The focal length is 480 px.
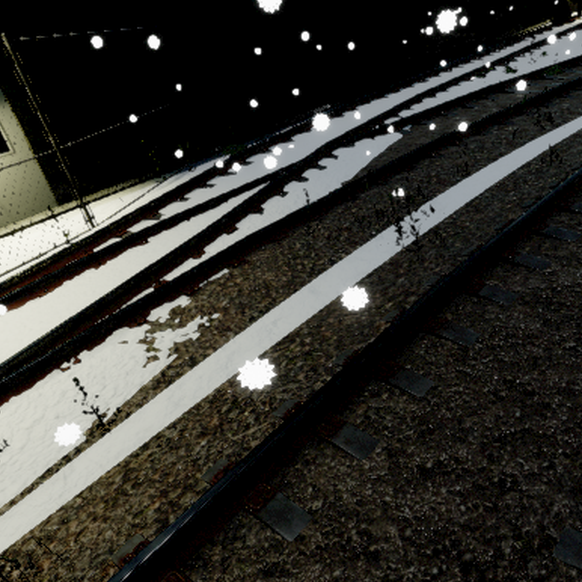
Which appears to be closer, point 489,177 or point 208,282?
point 208,282

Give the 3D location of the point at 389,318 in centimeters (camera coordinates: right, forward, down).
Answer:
(87, 413, 25)

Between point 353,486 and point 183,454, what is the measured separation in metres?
1.29

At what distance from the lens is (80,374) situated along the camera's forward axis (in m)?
4.50

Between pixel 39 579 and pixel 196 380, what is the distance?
1.86 meters

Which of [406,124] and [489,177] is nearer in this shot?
[489,177]

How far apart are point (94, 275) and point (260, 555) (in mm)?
5135

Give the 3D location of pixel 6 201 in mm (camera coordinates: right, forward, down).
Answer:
(-6002, 10994, -1873)

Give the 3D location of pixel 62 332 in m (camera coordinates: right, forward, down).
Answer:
(-2.27, 5.04, 0.43)

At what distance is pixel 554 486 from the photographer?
7.88ft

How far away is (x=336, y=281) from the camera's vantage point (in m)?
5.39

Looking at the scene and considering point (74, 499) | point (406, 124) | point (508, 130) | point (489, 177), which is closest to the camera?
point (74, 499)

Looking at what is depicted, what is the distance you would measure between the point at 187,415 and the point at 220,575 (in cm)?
156

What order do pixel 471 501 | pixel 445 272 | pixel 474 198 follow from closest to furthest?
pixel 471 501 → pixel 445 272 → pixel 474 198

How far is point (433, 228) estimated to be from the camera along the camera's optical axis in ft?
19.7

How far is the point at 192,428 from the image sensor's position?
12.0 ft

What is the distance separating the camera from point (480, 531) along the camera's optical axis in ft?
7.52

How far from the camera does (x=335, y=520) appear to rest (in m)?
2.56

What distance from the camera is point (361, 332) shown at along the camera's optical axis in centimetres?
412

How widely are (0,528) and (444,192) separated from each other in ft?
21.1

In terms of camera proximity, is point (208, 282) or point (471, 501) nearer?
point (471, 501)

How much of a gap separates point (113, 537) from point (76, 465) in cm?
101

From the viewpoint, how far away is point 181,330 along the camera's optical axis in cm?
493
